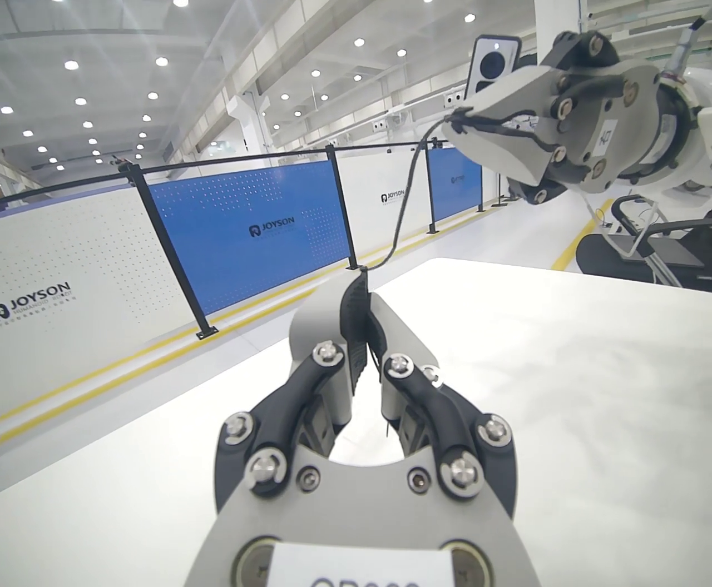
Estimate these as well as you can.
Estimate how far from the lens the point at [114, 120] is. around 4498 mm
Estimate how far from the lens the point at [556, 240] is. around 2320 mm
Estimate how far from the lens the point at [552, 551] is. around 164 mm
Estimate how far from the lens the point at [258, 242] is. around 2152 mm
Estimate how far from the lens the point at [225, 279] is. around 2023 mm
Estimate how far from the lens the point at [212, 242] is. around 1933 mm
